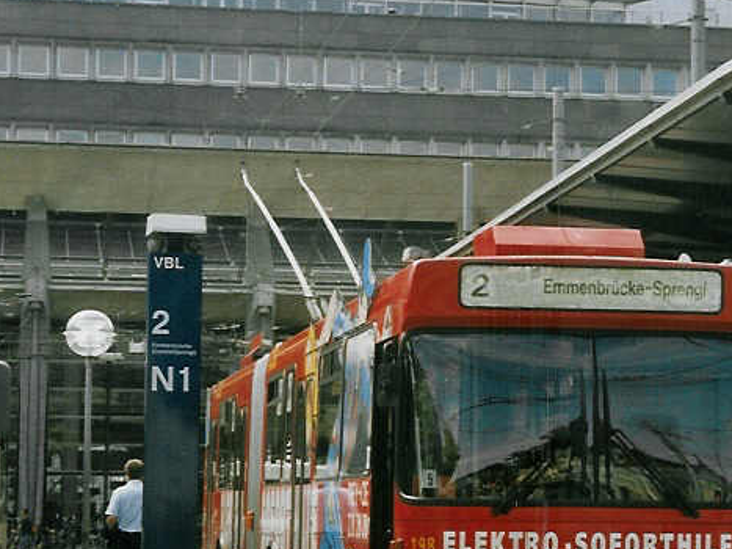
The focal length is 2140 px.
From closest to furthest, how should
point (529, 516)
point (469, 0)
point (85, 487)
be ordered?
point (529, 516) → point (85, 487) → point (469, 0)

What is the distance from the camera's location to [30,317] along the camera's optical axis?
42.8 m

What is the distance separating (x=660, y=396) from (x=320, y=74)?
4710cm

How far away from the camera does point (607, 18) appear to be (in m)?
56.6

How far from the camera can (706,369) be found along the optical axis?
39.8 feet

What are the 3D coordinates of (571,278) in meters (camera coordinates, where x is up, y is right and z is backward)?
(-0.02, 1.17, -12.18)

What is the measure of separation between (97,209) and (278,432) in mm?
23567

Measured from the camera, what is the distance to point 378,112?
61.6 metres

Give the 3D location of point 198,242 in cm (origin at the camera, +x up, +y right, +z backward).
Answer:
(22, -115, -1478)

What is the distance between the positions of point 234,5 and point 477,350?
25.9 feet

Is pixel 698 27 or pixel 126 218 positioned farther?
pixel 126 218

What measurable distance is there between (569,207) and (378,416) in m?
7.32

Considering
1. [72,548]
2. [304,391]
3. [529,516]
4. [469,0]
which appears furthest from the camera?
[72,548]

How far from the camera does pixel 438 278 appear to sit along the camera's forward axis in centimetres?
1210

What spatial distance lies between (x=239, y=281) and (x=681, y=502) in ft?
82.4

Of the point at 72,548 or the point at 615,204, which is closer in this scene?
the point at 615,204

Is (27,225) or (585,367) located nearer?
(585,367)

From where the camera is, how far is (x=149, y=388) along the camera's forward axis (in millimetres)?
14365

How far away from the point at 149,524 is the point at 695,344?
4.20m

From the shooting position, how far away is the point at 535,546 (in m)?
11.8

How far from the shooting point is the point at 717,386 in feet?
39.7

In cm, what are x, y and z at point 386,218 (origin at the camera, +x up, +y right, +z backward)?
(114, 42, -4405)

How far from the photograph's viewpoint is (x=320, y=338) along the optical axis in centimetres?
1568
